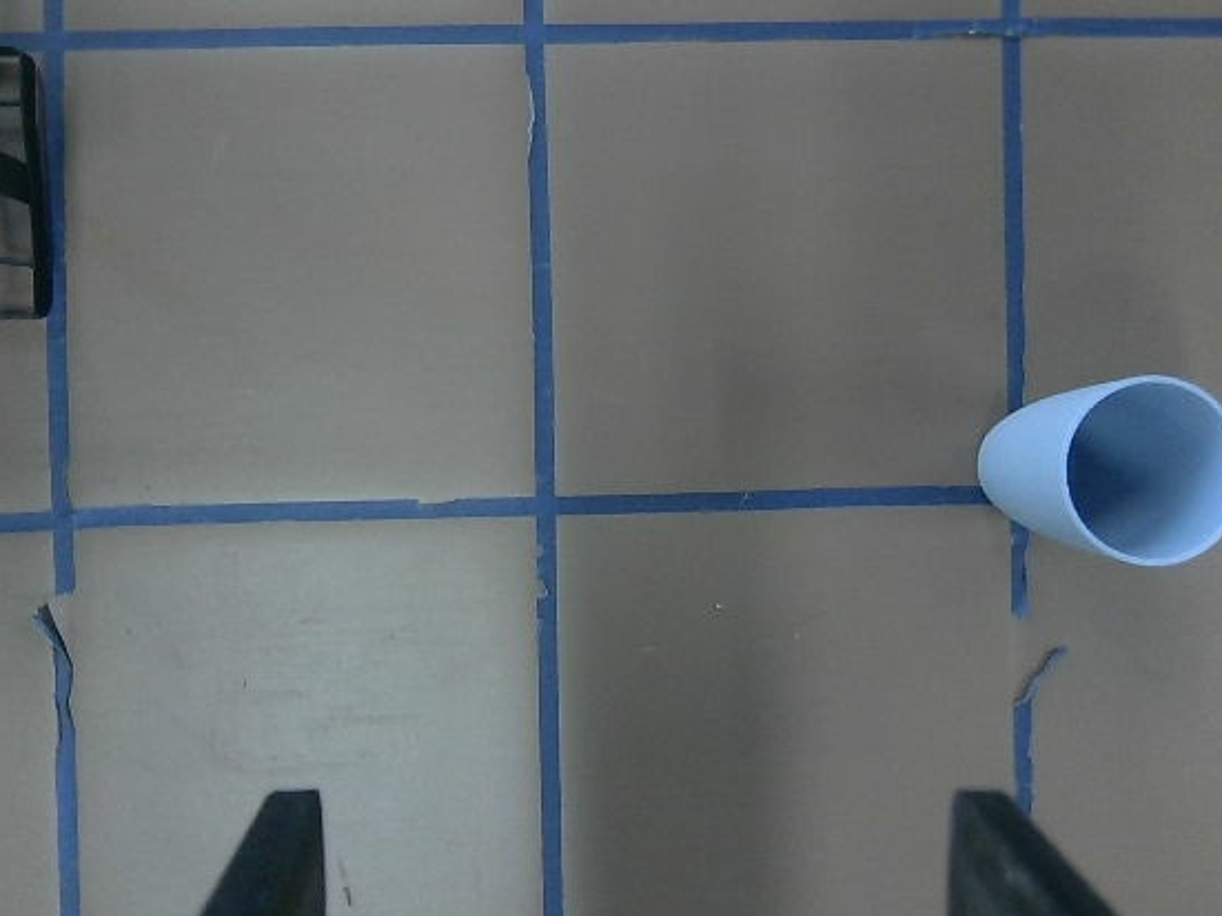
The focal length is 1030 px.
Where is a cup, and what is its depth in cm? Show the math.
Pixel: (1127, 471)
Edge pixels: (1112, 382), (1112, 557)
Apparent size = 557 - 382 = 175 px
True size ~ 7.7 cm
Depth = focal length * true size / apparent size = 1030 * 7.7 / 175 = 45.3 cm
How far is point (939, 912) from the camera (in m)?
0.53
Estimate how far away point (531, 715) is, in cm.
52.0
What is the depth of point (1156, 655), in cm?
52.7
